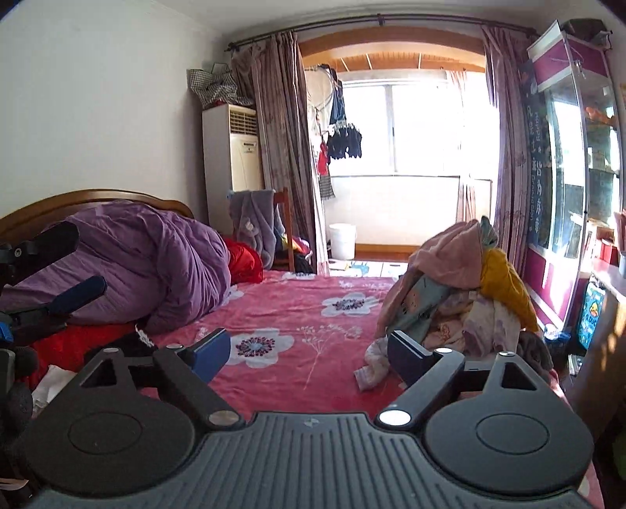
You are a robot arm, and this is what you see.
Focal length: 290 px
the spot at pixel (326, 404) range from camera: 61.5 centimetres
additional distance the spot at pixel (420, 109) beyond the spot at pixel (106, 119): 176.5 centimetres
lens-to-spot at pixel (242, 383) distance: 70.9 centimetres
